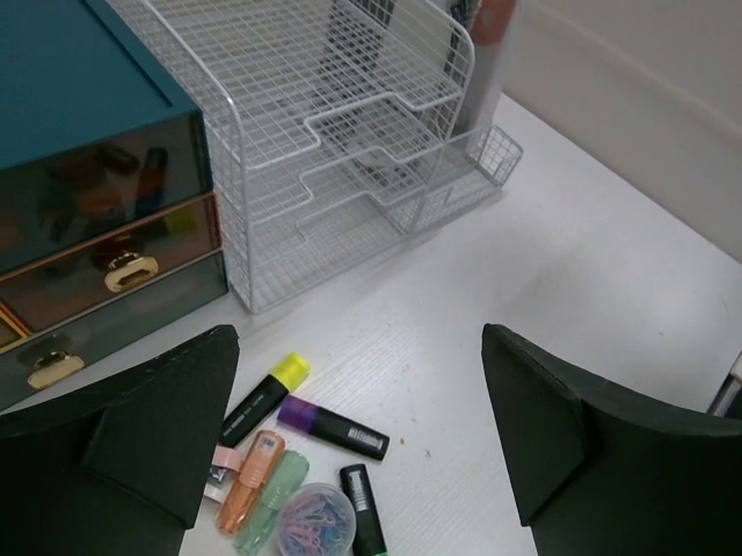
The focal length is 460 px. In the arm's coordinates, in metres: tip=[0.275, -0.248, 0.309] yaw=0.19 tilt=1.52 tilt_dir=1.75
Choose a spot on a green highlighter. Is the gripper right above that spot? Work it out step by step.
Green highlighter: at (292, 469)
Going straight down, the gripper lands at: (314, 494)
Offset right in the picture ≈ -0.018 m
Offset up in the picture ≈ 0.026 m
Picture right, in the arm's axes = (cos(yaw), sin(yaw)) = (cos(0.19), sin(0.19)) = (0.982, 0.189)
Picture up, in the arm's axes = (-sin(yaw), cos(yaw)) = (-0.189, 0.982)
Move = offset right · picture right + offset up · picture up = -0.018 · (0.982, 0.189) + 0.026 · (-0.189, 0.982) = (-0.023, 0.022) m
Target = tip + move = (0.275, -0.248) + (-0.023, 0.022) = (0.252, -0.226) m
Distance to move = √((-0.023)² + 0.022²) = 0.032 m
Lined up (within 0.02 m)? 0.032 ≥ 0.02, so no
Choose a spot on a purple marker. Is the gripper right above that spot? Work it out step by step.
Purple marker: at (303, 416)
Going straight down, the gripper lands at: (314, 494)
Offset right in the picture ≈ -0.013 m
Offset up in the picture ≈ 0.073 m
Picture right, in the arm's axes = (cos(yaw), sin(yaw)) = (cos(0.19), sin(0.19)) = (0.982, 0.189)
Picture up, in the arm's axes = (-sin(yaw), cos(yaw)) = (-0.189, 0.982)
Move = offset right · picture right + offset up · picture up = -0.013 · (0.982, 0.189) + 0.073 · (-0.189, 0.982) = (-0.027, 0.069) m
Target = tip + move = (0.275, -0.248) + (-0.027, 0.069) = (0.248, -0.179) m
Distance to move = √((-0.027)² + 0.069²) = 0.074 m
Lined up (within 0.02 m)? 0.074 ≥ 0.02, so no
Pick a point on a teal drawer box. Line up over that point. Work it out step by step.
Teal drawer box: at (44, 359)
Going straight down, the gripper lands at: (314, 494)
Offset right in the picture ≈ -0.226 m
Offset up in the picture ≈ 0.093 m
Picture right, in the arm's axes = (cos(yaw), sin(yaw)) = (cos(0.19), sin(0.19)) = (0.982, 0.189)
Picture up, in the arm's axes = (-sin(yaw), cos(yaw)) = (-0.189, 0.982)
Move = offset right · picture right + offset up · picture up = -0.226 · (0.982, 0.189) + 0.093 · (-0.189, 0.982) = (-0.240, 0.049) m
Target = tip + move = (0.275, -0.248) + (-0.240, 0.049) = (0.035, -0.199) m
Distance to move = √((-0.240)² + 0.049²) = 0.245 m
Lined up already (within 0.02 m)? 0.245 ≥ 0.02, so no
